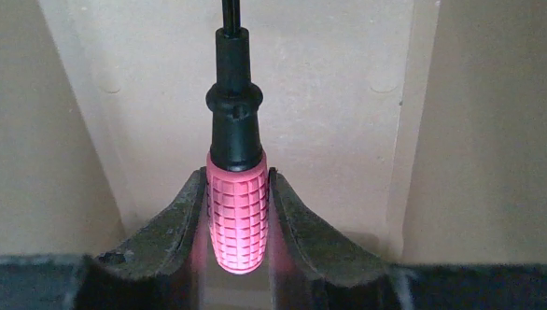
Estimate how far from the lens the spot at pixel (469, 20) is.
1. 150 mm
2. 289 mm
1

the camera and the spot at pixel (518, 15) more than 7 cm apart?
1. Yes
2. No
1

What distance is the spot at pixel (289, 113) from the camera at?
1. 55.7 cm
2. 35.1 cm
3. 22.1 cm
3

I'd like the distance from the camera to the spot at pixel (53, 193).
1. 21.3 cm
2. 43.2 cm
1

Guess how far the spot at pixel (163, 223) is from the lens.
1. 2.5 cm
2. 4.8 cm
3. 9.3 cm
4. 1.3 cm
3

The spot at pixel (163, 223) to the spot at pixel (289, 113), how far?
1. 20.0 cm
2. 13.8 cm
2

